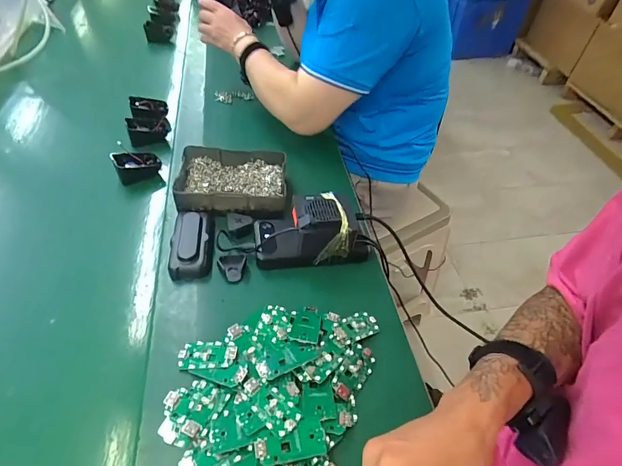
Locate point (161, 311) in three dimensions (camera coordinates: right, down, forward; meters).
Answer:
(-0.178, 0.094, 0.451)

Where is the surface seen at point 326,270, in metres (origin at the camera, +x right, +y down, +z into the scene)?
(0.021, 0.051, 0.520)

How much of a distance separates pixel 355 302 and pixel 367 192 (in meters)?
0.369

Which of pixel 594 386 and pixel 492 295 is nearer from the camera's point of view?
pixel 594 386

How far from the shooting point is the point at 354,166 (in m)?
0.784

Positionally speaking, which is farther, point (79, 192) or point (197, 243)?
point (79, 192)

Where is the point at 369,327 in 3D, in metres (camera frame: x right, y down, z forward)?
(0.071, 0.114, 0.456)

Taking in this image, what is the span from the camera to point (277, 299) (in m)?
0.472

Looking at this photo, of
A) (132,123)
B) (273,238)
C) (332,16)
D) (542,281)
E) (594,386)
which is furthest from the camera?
(542,281)

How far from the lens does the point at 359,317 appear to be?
0.465 m

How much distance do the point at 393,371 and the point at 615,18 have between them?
8.478 feet

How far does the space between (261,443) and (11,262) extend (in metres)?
0.445

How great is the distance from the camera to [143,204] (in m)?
0.630

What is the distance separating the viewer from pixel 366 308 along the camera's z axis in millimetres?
480

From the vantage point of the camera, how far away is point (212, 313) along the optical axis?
462mm

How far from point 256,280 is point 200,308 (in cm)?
7.9

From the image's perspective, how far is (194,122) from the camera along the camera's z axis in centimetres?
70.7

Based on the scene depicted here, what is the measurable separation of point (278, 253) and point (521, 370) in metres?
0.290

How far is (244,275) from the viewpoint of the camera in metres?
0.499

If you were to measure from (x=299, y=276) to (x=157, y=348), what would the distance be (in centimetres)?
19.3

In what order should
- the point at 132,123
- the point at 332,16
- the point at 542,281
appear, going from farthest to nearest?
the point at 542,281 > the point at 132,123 > the point at 332,16

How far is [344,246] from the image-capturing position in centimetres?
49.0
